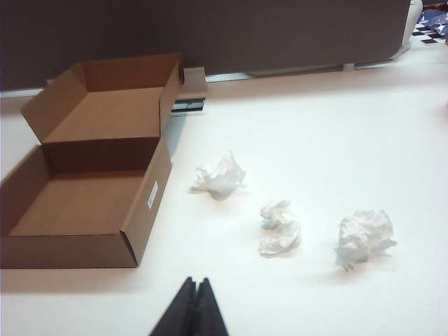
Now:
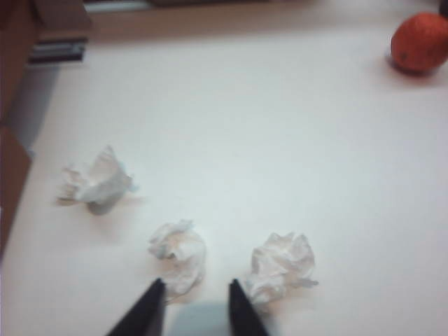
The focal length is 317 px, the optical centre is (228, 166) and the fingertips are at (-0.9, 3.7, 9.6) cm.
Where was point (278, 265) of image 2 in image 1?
[362, 228]
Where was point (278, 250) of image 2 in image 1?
[361, 220]
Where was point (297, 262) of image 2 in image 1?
[379, 227]
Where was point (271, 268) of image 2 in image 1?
[357, 229]
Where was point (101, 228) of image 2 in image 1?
[220, 209]
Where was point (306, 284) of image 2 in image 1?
[387, 245]
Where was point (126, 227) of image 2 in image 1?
[238, 209]
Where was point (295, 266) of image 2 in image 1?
[377, 230]
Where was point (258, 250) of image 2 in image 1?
[345, 219]
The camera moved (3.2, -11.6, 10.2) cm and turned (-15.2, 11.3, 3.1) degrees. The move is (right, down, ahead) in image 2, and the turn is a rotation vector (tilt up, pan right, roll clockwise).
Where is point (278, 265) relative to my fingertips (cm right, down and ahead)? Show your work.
In image 1: (362, 228)
Lens distortion: small
Without the rotation = (362, 228) rotated by (15.2, -11.3, -3.1) degrees = (292, 137)
Parallax in y = 137 - 265 = -128 px
Pixels from centre = 137 - 166 = -29 px
Depth = (focal length × move down - pixels from centre × move ahead) / parallax = (317 × (-11.6) - (-29) × 10.2) / (-128) = (-3677.2 - (-295.8)) / (-128) = -3381.4 / (-128) = 26.4 cm
Right of the camera = (x - centre x) × depth / focal length = (278 - 228) × 26.4 / 317 = 4.2 cm
Down from the camera = (y - centre y) × depth / focal length = (265 - 166) × 26.4 / 317 = 8.2 cm
Offset = (right, down, depth) - fingertips = (4.2, 8.2, 26.4) - (-0.9, 3.7, 9.6) = (5.1, 4.5, 16.8) cm
Would closing now pinch that exact spot? no
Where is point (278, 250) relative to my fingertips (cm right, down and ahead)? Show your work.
In image 1: (361, 220)
Lens distortion: small
Without the rotation = (361, 220) rotated by (15.2, -11.3, -3.1) degrees = (292, 129)
Parallax in y = 129 - 250 = -121 px
Pixels from centre = 129 - 166 = -37 px
Depth = (focal length × move down - pixels from centre × move ahead) / parallax = (317 × (-11.6) - (-37) × 10.2) / (-121) = (-3677.2 - (-377.4)) / (-121) = -3299.8 / (-121) = 27.3 cm
Right of the camera = (x - centre x) × depth / focal length = (278 - 228) × 27.3 / 317 = 4.3 cm
Down from the camera = (y - centre y) × depth / focal length = (250 - 166) × 27.3 / 317 = 7.2 cm
Offset = (right, down, depth) - fingertips = (4.3, 7.2, 27.3) - (-0.9, 3.7, 9.6) = (5.2, 3.5, 17.7) cm
Would closing now pinch that exact spot? no
